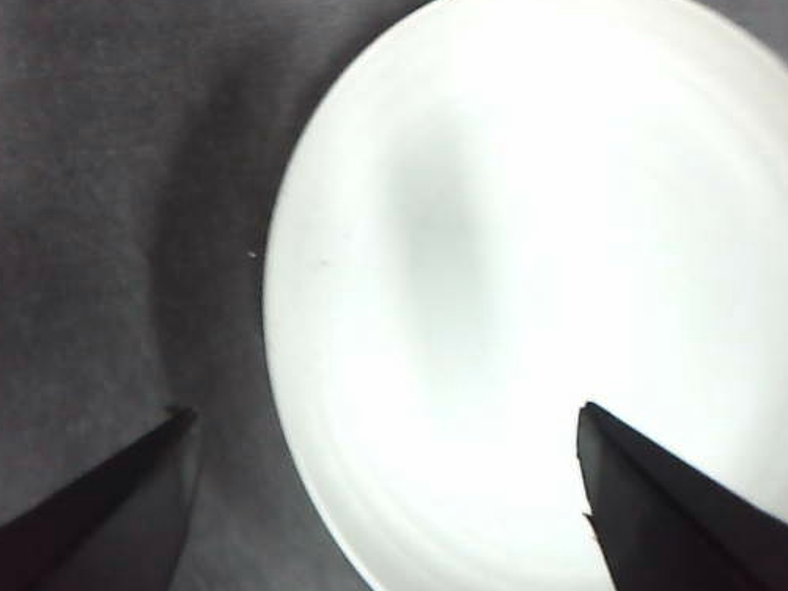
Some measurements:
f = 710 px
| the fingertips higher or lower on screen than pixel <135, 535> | Higher |
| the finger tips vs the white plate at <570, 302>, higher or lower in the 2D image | Lower |
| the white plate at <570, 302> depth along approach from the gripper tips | 10 cm |
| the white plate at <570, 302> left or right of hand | Right |
